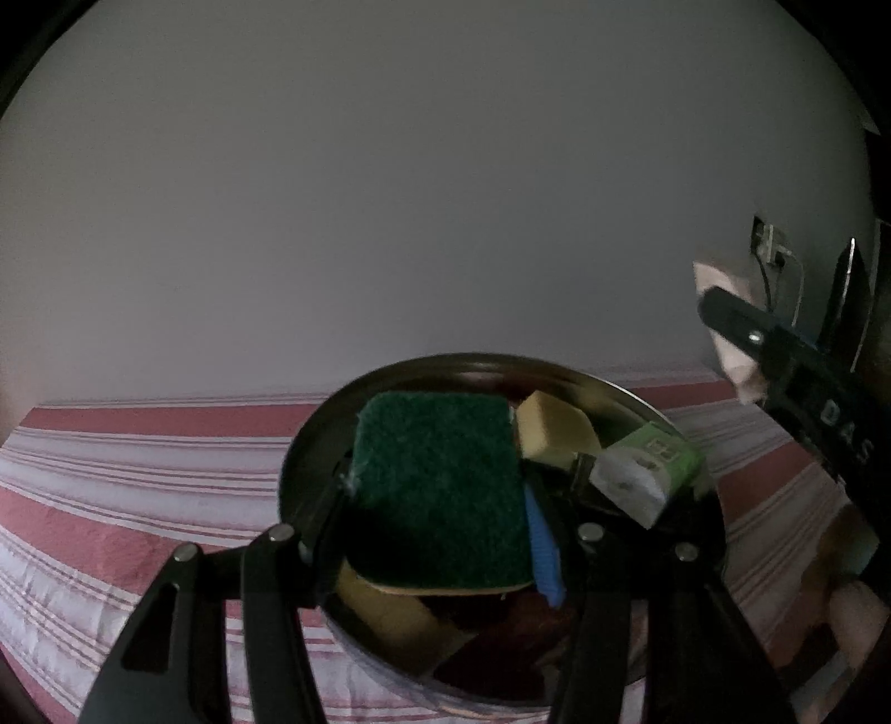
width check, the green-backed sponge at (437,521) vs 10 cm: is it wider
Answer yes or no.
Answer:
No.
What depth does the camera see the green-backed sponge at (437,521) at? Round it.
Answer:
Roughly 9 cm from the viewpoint.
